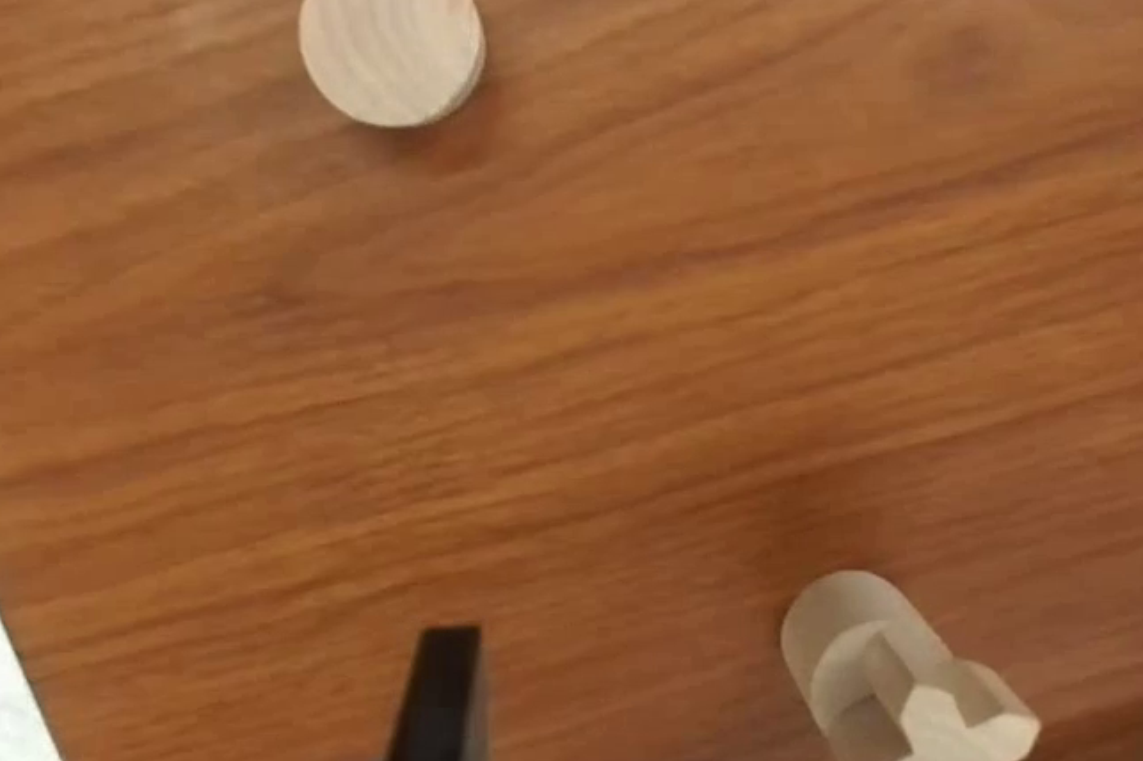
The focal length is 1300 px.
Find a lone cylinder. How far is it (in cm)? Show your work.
Pixel: (393, 32)
Edge pixels: (301, 57), (478, 13)
Apparent size = √((478 - 301)² + (57 - 13)²) = 182 px
Actual size ≈ 2.9 cm
Distance from the camera = focal length × actual size / apparent size = 1300 × 2.9 / 182 = 20.7 cm
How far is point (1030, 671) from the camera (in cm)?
27.9
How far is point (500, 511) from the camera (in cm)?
26.5
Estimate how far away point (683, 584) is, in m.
0.27
